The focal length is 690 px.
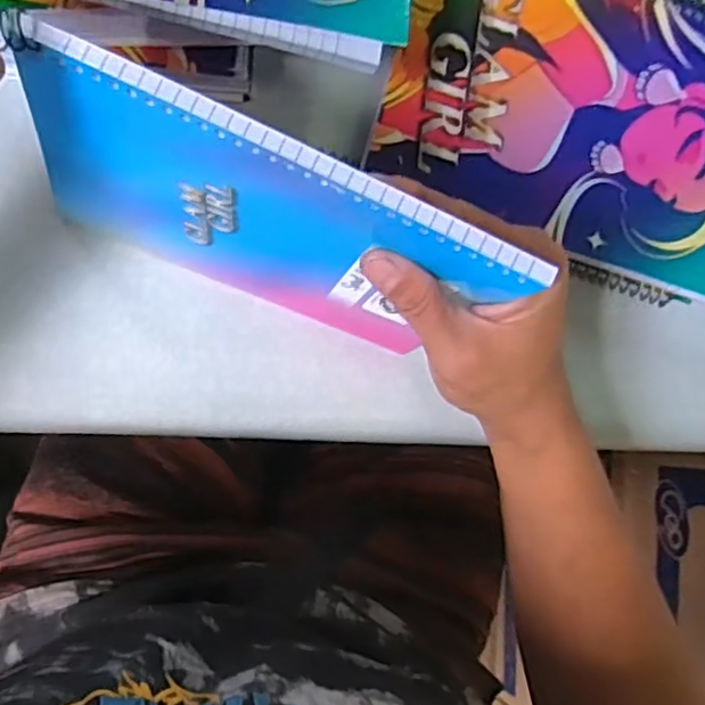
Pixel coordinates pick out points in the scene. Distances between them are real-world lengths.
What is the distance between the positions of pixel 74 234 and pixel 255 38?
134 mm

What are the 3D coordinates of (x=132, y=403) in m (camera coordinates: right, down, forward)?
(-0.118, 0.029, 0.347)

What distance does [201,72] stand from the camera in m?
0.34

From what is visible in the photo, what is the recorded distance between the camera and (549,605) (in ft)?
1.09

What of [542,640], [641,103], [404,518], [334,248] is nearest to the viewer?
[334,248]

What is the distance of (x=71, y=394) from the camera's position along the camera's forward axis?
1.111 feet

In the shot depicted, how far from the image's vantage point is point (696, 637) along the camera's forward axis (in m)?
0.69

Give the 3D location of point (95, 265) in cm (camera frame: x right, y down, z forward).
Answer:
(-13.9, -4.4, 35.1)

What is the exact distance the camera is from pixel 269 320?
1.207 ft

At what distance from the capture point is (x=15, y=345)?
334mm

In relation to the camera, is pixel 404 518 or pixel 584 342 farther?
pixel 404 518

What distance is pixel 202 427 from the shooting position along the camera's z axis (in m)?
0.36

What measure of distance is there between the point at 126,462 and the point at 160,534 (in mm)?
56

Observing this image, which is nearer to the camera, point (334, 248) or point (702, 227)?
point (334, 248)

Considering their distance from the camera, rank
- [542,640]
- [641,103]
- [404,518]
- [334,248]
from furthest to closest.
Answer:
[404,518] > [641,103] > [542,640] > [334,248]

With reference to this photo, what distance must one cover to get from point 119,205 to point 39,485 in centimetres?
24.7

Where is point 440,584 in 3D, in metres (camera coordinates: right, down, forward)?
(0.058, 0.171, 0.496)

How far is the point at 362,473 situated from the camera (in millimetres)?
541

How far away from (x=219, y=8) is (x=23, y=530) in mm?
355

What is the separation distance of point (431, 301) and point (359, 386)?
0.11m

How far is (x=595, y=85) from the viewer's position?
40.2 centimetres

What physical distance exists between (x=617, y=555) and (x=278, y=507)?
272mm

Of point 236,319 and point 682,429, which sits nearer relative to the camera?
point 236,319
